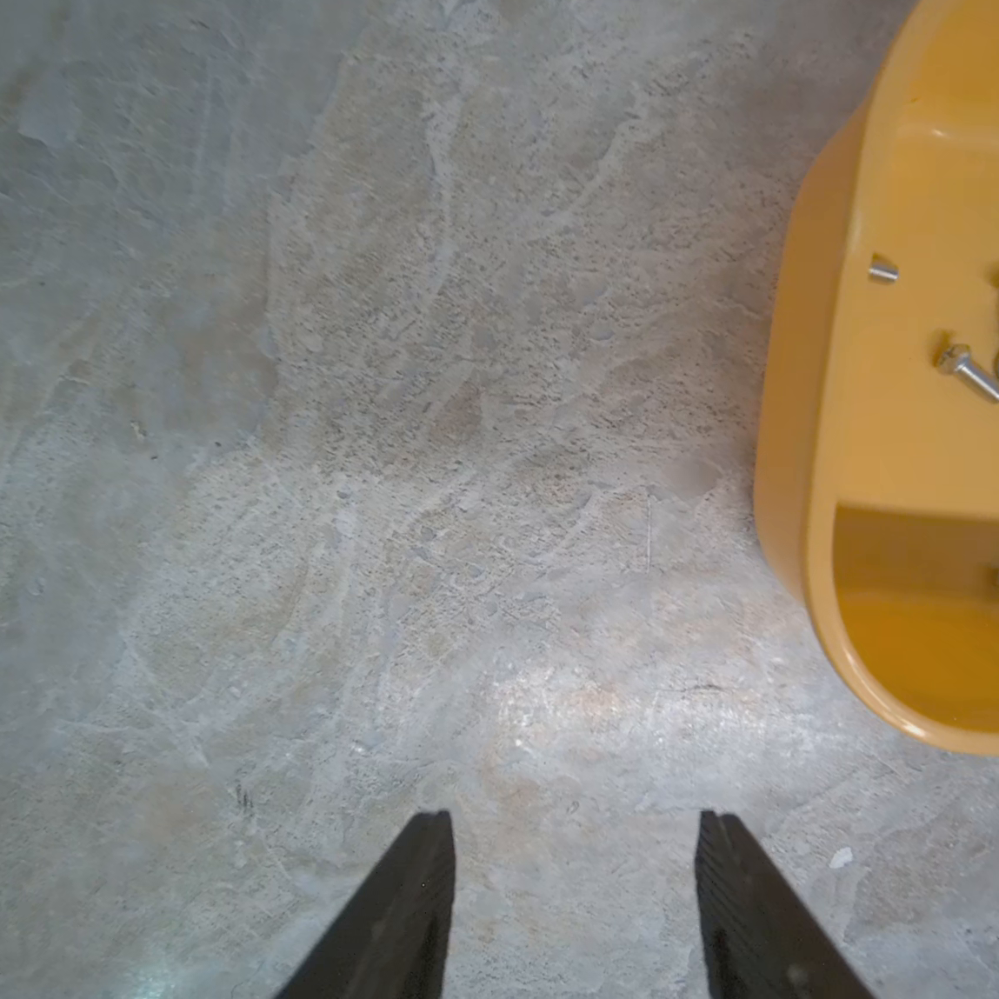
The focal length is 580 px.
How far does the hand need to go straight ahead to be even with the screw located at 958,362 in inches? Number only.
4.6

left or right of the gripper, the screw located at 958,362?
right

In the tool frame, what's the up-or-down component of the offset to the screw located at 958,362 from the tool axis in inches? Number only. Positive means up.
+1.7

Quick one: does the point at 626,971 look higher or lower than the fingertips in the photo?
lower

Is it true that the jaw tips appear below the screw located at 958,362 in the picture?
yes

